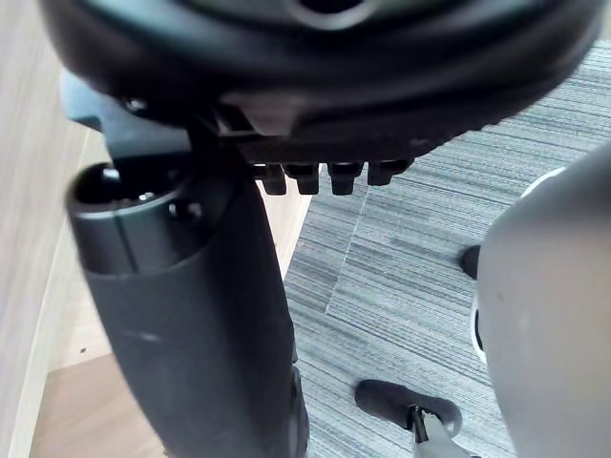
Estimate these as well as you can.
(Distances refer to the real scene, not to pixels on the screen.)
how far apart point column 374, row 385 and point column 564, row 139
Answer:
roughly 56.0 cm
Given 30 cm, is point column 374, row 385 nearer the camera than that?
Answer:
no
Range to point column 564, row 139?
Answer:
48.7 cm or so.
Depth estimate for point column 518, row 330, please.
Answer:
Approximately 11.3 cm.
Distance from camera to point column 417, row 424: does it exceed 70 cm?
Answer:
no
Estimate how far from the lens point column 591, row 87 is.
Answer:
47.9 cm, roughly.
